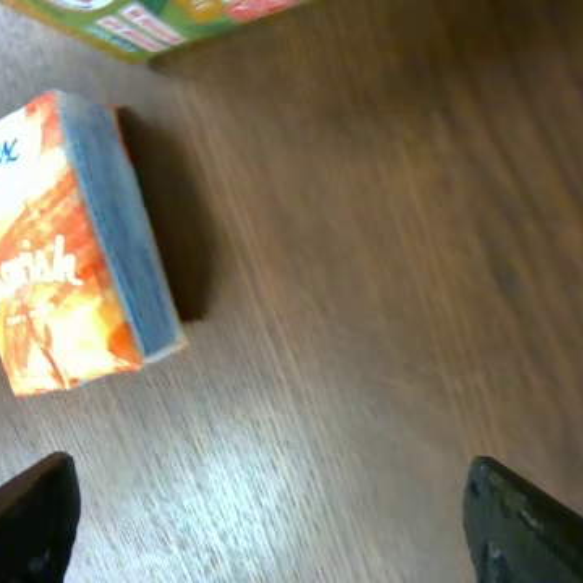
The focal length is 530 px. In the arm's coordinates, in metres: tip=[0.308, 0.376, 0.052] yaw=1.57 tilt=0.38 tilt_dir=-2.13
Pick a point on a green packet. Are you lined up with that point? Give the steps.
Green packet: pixel (131, 26)
Spot straight below the gripper: (337, 365)
Gap right in the picture ~ -0.044 m
Gap up in the picture ~ 0.087 m
Picture right, in the arm's axes = (cos(yaw), sin(yaw)) = (cos(1.57), sin(1.57)) = (0.001, 1.000)
Picture up, in the arm's axes = (-sin(yaw), cos(yaw)) = (-1.000, 0.001)
Move = gap right * picture right + gap up * picture up = -0.044 * (0.001, 1.000) + 0.087 * (-1.000, 0.001) = (-0.087, -0.044) m
Target = tip + move = (0.308, 0.376) + (-0.087, -0.044) = (0.221, 0.332) m
Distance to move = sqrt((-0.087)**2 + (-0.044)**2) = 0.097 m
Lined up (within 0.02 m)? 0.097 >= 0.02, so no
